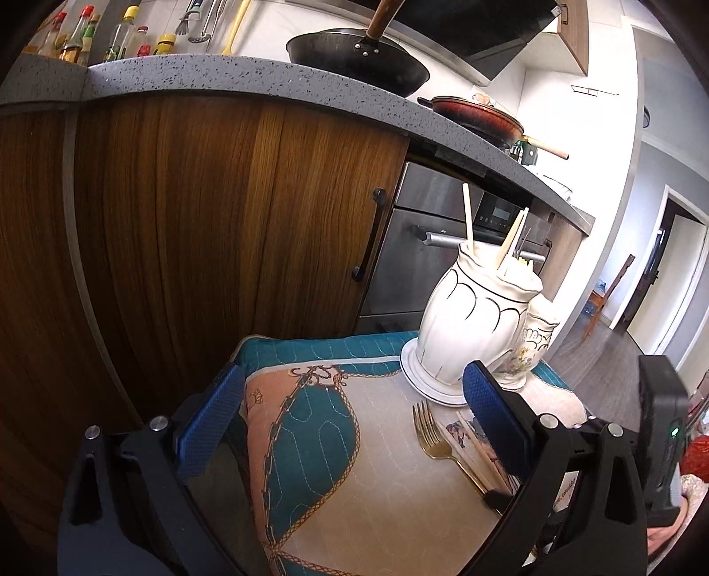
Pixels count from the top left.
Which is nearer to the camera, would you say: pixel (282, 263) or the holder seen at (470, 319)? the holder seen at (470, 319)
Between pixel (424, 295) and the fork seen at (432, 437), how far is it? about 36.9 centimetres
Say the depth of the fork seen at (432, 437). about 21.8 centimetres
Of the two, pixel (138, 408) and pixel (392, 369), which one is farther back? pixel (138, 408)
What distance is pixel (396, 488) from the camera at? about 16.8 centimetres
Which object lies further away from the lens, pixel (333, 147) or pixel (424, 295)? pixel (424, 295)
